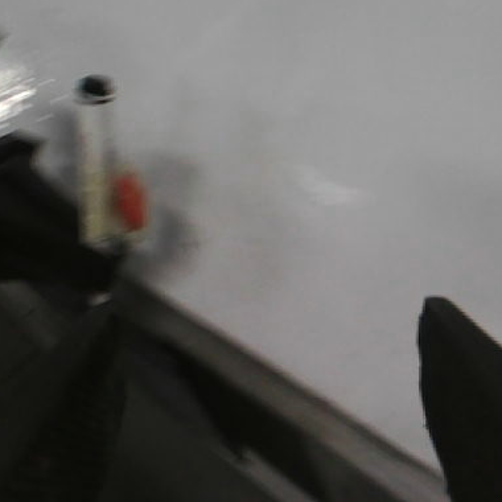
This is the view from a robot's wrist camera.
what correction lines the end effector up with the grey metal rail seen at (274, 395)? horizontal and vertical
0.5 centimeters to the right, then 13.7 centimeters down

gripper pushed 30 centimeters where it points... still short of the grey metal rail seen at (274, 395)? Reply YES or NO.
NO

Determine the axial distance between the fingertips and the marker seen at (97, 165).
~16.9 centimeters

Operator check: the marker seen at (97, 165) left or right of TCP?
left

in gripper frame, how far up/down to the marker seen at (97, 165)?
2.6 centimeters down

